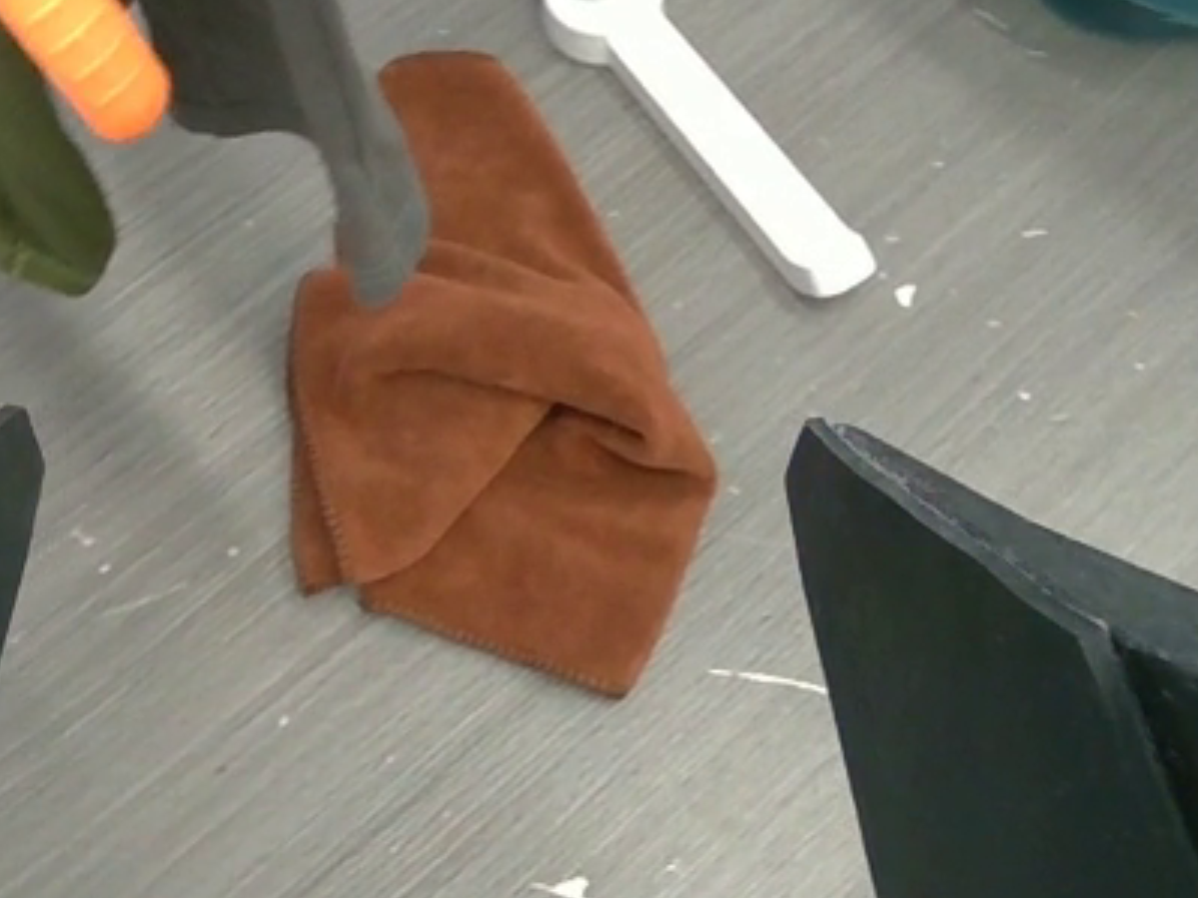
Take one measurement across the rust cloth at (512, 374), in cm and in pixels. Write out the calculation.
Physical size ≈ 21.0 cm
Edge pixels: (426, 627), (577, 183)
Size in the image = √((577 - 426)² + (627 - 183)²) = 469 px
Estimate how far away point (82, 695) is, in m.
0.53
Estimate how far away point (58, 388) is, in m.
0.59
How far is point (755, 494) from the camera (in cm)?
53.3
